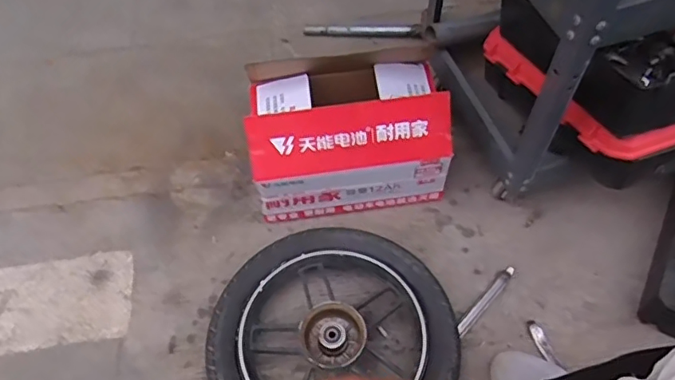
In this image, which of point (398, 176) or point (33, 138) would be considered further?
point (33, 138)

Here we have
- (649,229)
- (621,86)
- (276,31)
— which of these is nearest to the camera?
(621,86)

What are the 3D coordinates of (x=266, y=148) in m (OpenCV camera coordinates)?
(-0.107, -0.061, 0.811)

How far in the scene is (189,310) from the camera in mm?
870

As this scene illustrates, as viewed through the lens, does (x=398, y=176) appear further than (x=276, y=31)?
No

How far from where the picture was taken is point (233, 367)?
0.753 metres

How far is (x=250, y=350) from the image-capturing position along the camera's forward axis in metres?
0.775

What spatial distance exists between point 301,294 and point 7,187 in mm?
606

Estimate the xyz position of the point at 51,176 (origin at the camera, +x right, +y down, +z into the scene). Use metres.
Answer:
(-0.536, -0.026, 1.017)

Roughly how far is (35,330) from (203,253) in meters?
0.283

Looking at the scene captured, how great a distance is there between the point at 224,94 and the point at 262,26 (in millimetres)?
225

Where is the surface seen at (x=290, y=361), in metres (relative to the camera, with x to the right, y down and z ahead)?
(-0.072, 0.259, 0.821)

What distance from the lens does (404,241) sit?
922 millimetres

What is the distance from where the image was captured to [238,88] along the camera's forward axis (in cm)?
109.6

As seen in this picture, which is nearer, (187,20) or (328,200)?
(328,200)

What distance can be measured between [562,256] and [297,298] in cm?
43.7

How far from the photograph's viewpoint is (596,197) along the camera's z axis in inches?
36.14

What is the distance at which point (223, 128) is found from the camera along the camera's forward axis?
1.050 meters

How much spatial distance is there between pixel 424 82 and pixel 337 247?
315 mm

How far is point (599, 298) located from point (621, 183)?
0.621 ft

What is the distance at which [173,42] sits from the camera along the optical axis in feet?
3.888

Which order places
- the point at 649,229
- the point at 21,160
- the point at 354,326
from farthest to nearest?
the point at 21,160 → the point at 649,229 → the point at 354,326

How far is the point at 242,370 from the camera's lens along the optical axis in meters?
0.751
